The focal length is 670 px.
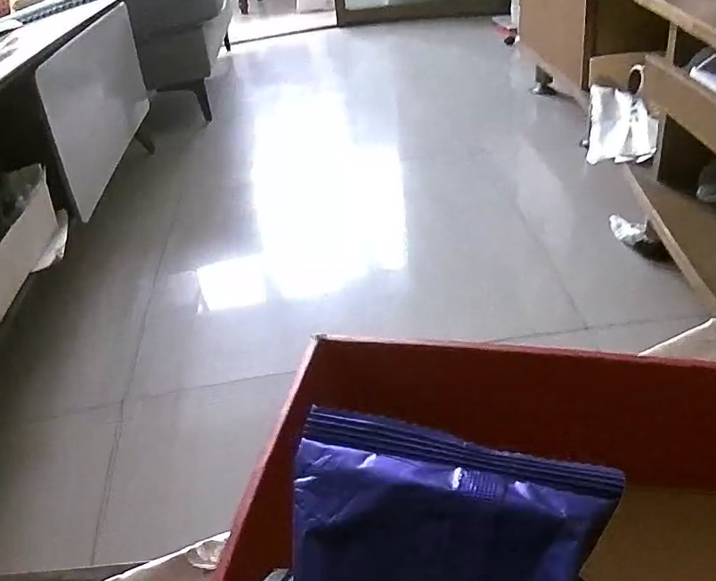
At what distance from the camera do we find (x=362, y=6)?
246.8cm

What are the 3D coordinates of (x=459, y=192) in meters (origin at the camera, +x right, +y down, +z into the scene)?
(0.174, -0.175, 1.147)

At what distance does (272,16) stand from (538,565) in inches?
120.82

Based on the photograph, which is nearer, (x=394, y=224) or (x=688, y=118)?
(x=688, y=118)

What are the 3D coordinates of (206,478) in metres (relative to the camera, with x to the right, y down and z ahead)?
(-0.163, 0.192, 0.667)

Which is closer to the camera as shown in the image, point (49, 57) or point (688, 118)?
point (688, 118)

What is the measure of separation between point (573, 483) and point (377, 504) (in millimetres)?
44

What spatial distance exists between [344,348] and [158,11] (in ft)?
4.641

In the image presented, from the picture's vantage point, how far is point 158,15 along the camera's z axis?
1416 millimetres

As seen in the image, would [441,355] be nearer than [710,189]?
Yes

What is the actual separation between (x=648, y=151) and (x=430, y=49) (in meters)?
1.304

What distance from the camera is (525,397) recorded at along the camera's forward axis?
256mm

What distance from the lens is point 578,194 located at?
1109mm

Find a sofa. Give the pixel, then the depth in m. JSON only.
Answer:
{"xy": [181, 11], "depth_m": 1.439}

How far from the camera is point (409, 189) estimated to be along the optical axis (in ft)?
3.877

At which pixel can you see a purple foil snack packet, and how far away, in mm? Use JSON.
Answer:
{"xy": [439, 562], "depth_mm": 130}

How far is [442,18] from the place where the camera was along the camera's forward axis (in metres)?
2.465

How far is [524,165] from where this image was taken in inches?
48.22

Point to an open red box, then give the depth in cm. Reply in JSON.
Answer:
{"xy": [599, 411], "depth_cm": 24.9}

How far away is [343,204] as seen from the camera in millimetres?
1154
